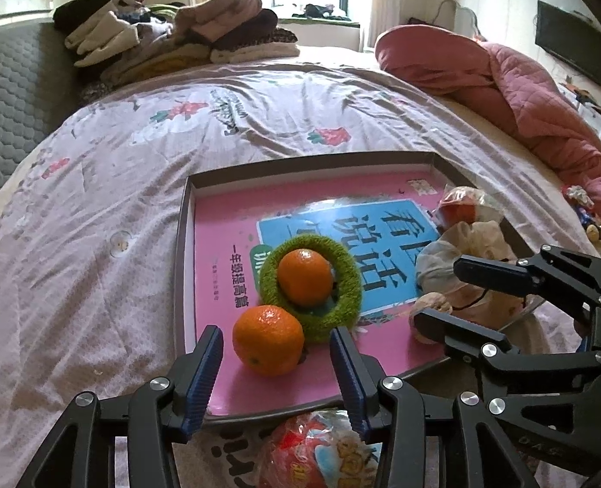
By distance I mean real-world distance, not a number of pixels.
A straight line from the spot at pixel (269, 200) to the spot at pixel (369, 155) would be 131 millimetres long.
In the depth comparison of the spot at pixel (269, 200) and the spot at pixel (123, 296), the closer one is the spot at pixel (123, 296).
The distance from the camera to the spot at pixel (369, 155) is 293 millimetres.
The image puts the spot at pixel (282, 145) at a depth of 347 millimetres.
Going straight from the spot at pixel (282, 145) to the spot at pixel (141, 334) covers 288 millimetres.
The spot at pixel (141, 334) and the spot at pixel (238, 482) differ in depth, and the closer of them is the spot at pixel (238, 482).
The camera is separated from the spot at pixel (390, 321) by 175 millimetres.
